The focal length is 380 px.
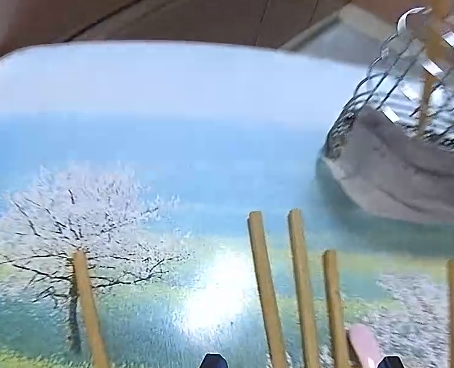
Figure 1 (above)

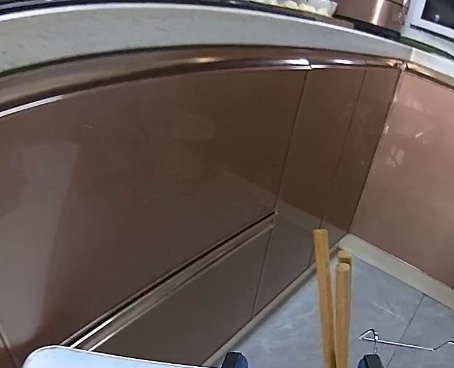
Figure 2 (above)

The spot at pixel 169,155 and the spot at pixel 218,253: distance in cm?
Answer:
24.9 centimeters
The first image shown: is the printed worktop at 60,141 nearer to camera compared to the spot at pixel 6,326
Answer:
nope
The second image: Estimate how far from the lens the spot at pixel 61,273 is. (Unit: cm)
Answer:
38.7 centimeters
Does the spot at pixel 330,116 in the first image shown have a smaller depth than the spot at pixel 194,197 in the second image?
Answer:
yep
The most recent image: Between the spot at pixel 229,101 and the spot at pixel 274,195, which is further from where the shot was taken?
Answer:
the spot at pixel 274,195
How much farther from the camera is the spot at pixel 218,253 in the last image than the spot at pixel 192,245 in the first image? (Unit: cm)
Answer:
43.1 centimeters
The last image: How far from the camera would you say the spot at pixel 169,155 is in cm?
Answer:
46.2 centimeters
